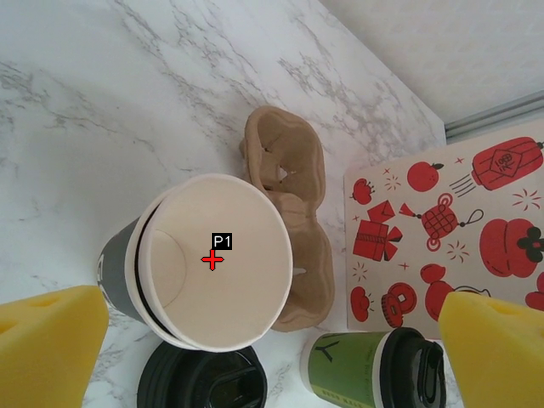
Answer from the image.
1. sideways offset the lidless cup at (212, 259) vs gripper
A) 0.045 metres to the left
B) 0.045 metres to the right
A
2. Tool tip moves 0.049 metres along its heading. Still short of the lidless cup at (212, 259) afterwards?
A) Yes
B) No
A
